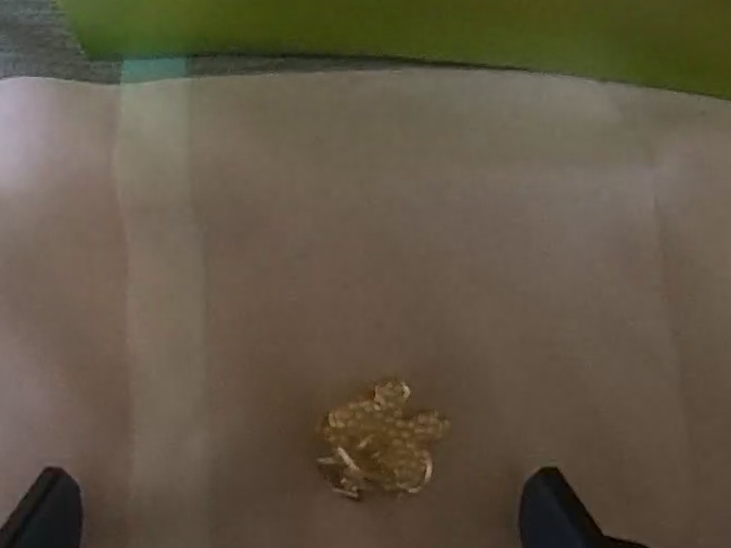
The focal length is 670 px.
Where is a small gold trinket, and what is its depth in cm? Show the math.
Location: (379, 447)
Opposite edges: (357, 399), (412, 493)
Size in the image = sqrt((412 - 357)^2 + (493 - 399)^2) = 109 px
Physical size: about 1.9 cm
Depth = focal length * physical size / size in the image = 670 * 1.9 / 109 = 11.7 cm
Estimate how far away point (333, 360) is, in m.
0.13
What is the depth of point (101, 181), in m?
0.13
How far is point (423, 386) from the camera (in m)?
0.12
